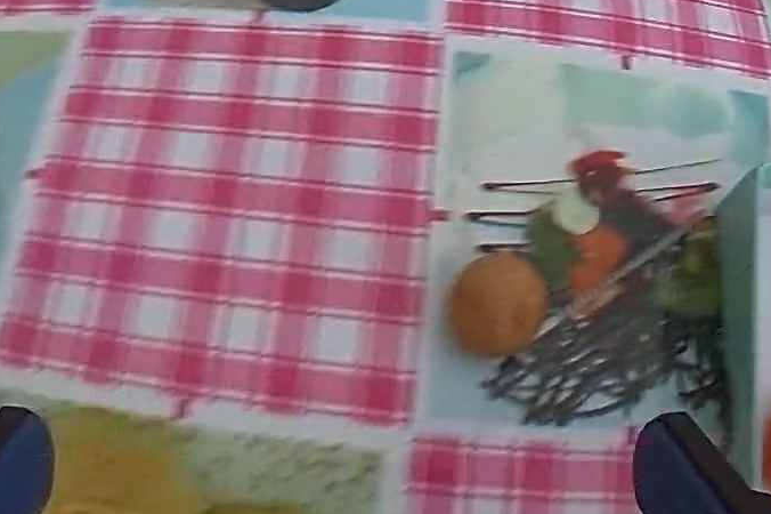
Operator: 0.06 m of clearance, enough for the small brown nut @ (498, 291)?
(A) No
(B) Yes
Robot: B
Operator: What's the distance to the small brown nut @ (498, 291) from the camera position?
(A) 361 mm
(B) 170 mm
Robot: B
